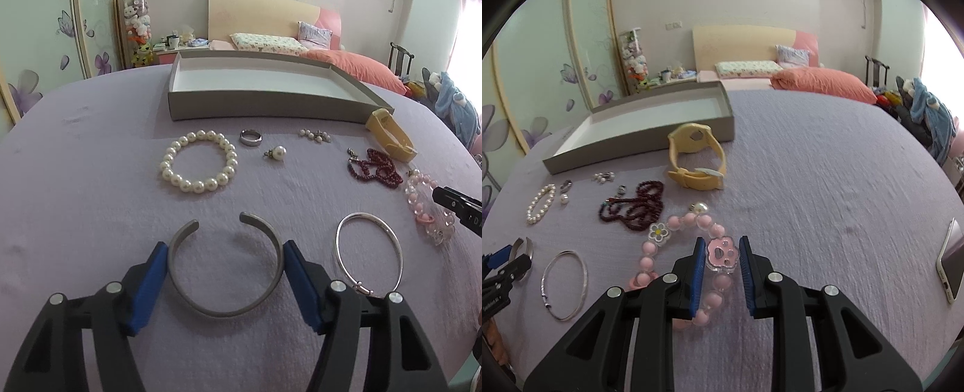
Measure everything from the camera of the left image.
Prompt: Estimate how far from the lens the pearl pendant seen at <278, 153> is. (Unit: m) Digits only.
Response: 0.185

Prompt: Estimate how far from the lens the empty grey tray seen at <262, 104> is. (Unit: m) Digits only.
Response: 0.220

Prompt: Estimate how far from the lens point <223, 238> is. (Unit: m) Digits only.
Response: 0.136

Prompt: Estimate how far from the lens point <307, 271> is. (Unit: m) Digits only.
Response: 0.084

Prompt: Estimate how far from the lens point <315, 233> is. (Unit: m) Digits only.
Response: 0.145

